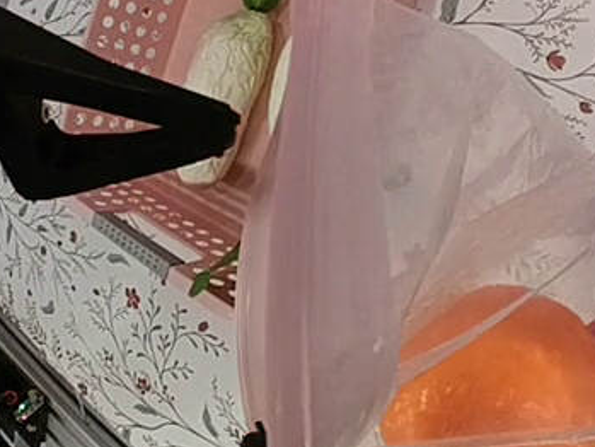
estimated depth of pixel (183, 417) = 45.4 centimetres
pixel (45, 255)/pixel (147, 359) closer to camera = pixel (147, 359)
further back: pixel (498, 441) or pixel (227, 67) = pixel (227, 67)
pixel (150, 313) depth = 46.9 centimetres
